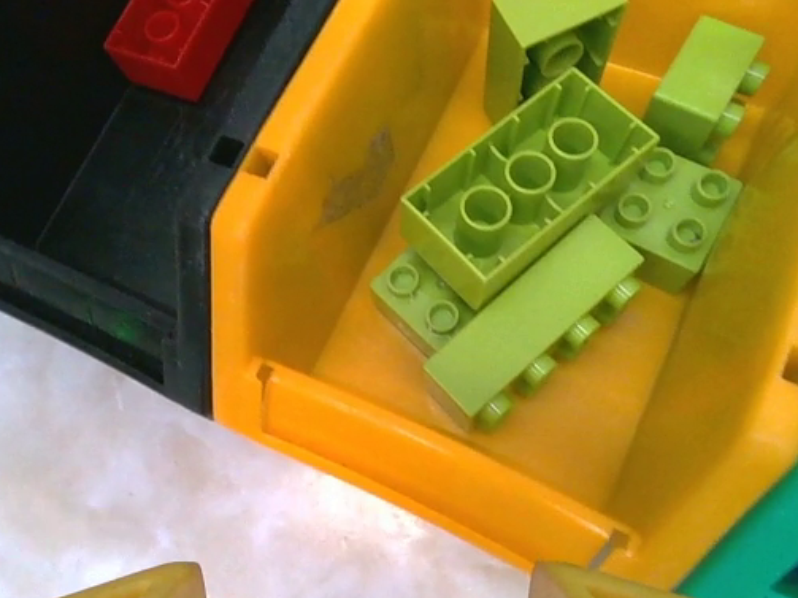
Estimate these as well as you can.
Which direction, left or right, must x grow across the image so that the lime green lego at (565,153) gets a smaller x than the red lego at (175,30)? left
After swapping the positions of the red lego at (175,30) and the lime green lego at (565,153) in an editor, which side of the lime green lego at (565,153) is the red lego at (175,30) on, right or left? right
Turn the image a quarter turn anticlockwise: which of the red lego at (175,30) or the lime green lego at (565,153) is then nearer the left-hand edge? the red lego
